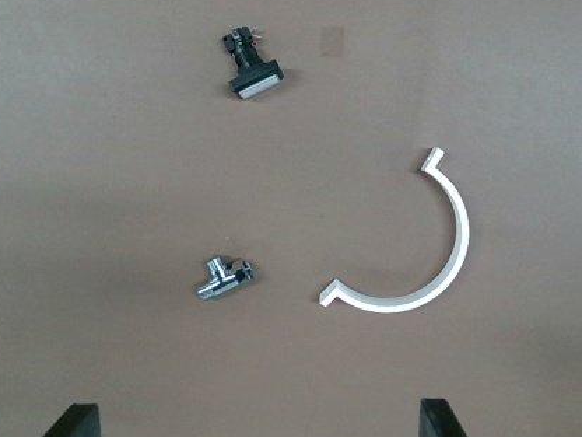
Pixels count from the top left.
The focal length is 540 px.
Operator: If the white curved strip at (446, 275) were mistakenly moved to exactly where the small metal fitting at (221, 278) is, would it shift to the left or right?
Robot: Left
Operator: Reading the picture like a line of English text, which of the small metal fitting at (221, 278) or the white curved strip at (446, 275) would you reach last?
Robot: The white curved strip
